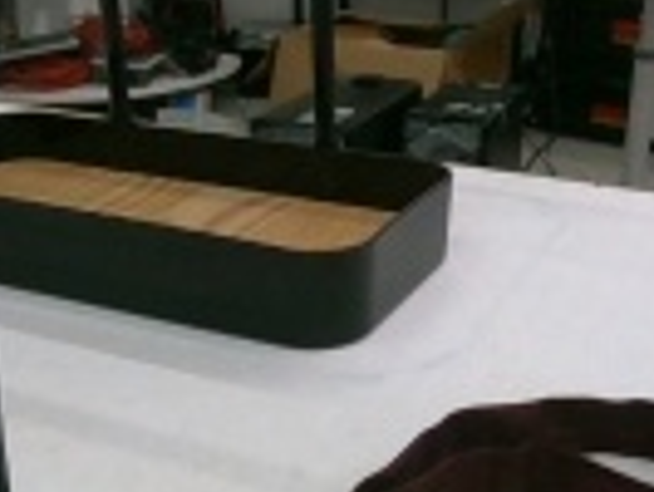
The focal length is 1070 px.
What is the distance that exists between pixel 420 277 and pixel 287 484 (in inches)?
4.64

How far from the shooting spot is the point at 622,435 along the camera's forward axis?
9.56 inches

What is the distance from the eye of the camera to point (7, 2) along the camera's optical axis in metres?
3.07

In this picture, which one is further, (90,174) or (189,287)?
(90,174)

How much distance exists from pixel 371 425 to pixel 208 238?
0.07m

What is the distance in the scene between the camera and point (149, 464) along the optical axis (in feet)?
0.81

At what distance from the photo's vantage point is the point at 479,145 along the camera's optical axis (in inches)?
70.71

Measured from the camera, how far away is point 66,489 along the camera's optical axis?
0.773 feet

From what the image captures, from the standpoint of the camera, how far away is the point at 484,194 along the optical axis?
43.4cm

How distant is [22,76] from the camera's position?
2910mm

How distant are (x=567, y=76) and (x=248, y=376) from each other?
8.704 ft

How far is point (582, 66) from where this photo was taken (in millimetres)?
2790

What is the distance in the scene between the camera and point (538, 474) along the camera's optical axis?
9.07 inches

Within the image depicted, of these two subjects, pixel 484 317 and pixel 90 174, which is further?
pixel 90 174

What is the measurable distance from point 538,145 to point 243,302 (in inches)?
97.90

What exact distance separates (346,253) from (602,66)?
2.62 meters

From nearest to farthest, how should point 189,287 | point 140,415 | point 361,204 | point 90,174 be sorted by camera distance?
point 140,415, point 189,287, point 361,204, point 90,174

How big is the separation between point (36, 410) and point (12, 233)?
8.4 cm

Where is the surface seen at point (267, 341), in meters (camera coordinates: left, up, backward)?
(0.017, -0.028, -0.304)

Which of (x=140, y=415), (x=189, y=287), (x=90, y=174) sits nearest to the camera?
(x=140, y=415)

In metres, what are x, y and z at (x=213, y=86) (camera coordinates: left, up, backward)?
(0.321, 0.450, -3.058)

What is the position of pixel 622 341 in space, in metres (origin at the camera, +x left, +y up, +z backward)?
(-0.085, -0.028, -0.307)
